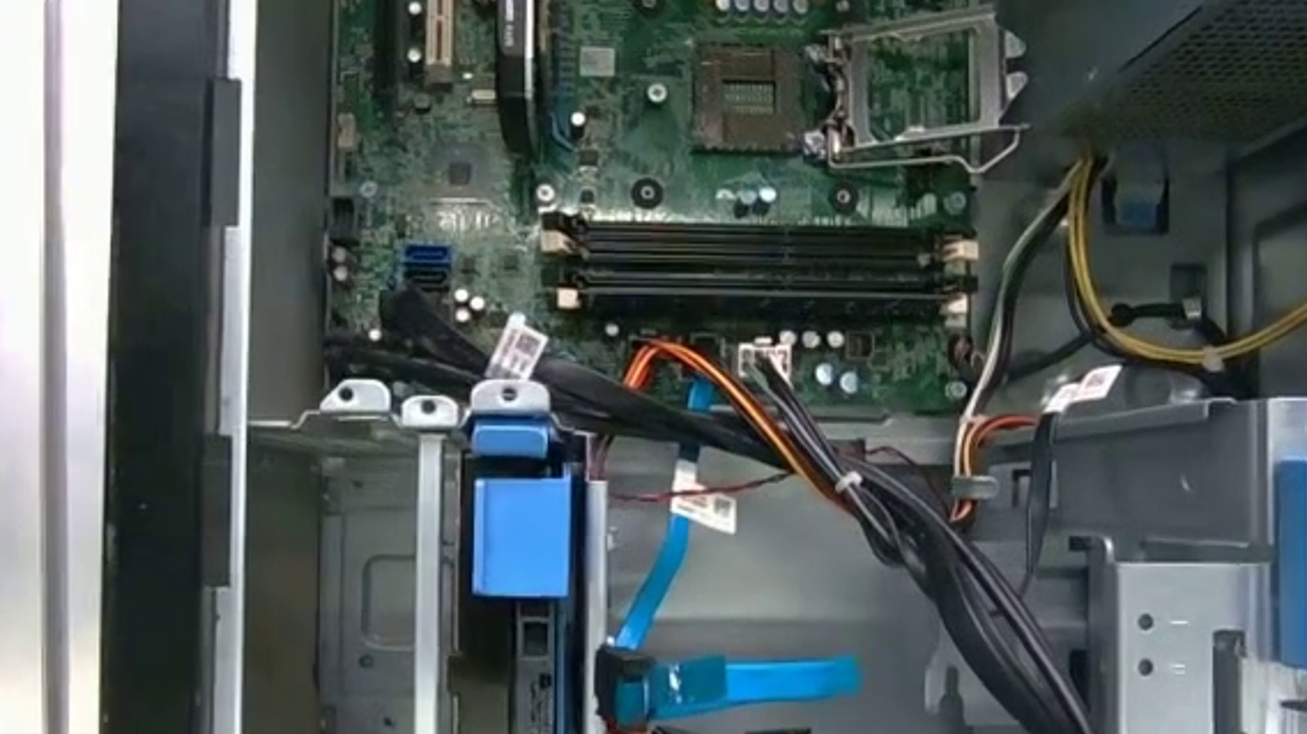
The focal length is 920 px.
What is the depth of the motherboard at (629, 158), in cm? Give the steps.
True size ≈ 23.9 cm
Opposite edges: (335, 154), (968, 163)
Apparent size = √((968 − 335)² + (163 − 154)²) = 633 px
Depth = focal length × true size ÷ apparent size = 920 × 23.9 ÷ 633 = 34.7 cm
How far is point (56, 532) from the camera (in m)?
0.358
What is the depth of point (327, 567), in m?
0.352
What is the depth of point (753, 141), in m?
0.344
